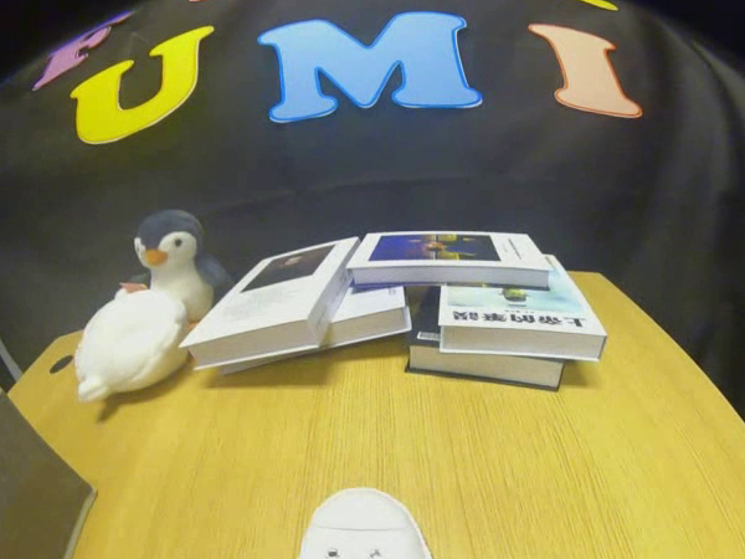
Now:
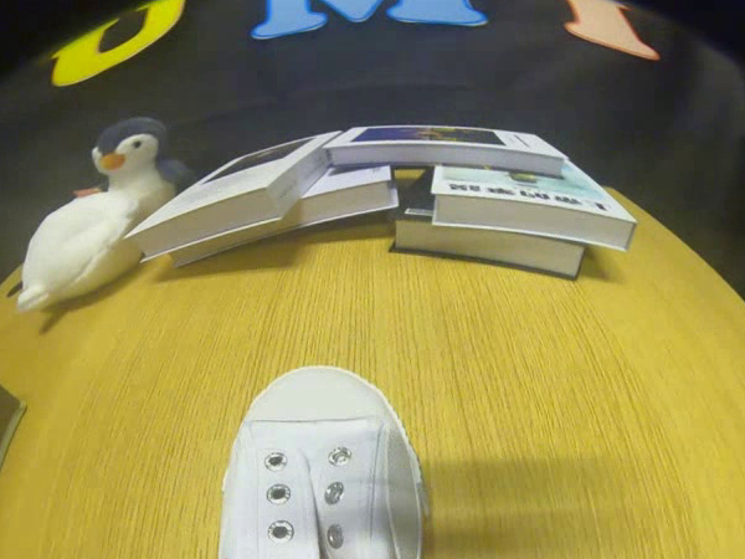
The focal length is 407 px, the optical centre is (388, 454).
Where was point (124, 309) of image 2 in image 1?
[182, 412]
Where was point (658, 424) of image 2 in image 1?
[617, 511]
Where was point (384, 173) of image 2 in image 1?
[398, 295]
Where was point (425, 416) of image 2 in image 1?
[436, 520]
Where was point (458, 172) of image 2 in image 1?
[460, 293]
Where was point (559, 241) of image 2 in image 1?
[543, 359]
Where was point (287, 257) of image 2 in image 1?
[320, 375]
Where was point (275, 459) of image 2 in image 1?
[331, 555]
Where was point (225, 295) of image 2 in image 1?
[273, 408]
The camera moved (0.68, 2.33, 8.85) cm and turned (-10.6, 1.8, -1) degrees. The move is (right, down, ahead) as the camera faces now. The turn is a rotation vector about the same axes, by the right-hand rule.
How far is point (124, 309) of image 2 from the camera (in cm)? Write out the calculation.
Match in image 1: (182, 412)
Lens distortion: too large to triangulate
Depth by eye ≈ 31.1 cm
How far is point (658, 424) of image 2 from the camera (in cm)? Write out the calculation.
Match in image 1: (617, 511)
Lens distortion: too large to triangulate
Depth by eye ≈ 21.8 cm
